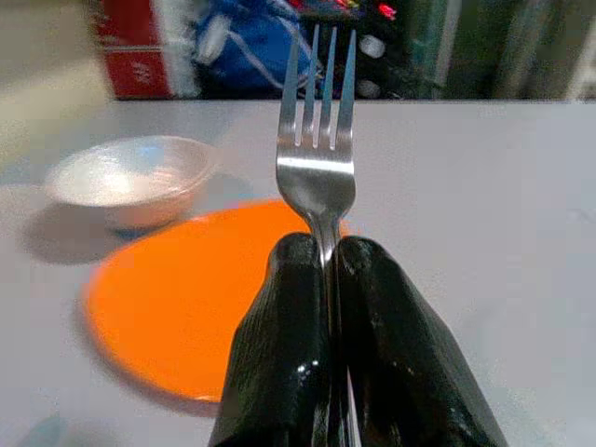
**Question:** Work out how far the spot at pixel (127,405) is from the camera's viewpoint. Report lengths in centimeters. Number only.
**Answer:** 22.6

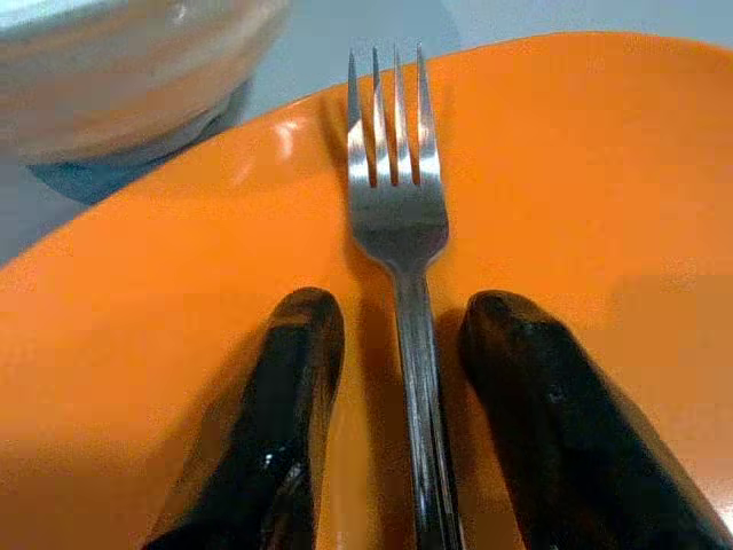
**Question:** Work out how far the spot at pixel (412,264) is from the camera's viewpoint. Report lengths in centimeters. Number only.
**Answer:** 10.8

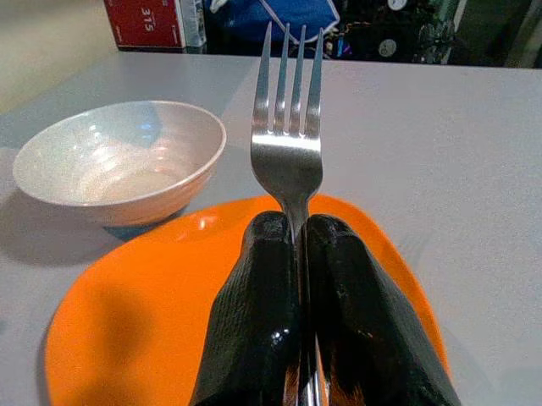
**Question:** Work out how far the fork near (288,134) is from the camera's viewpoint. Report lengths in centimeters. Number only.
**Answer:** 12.3

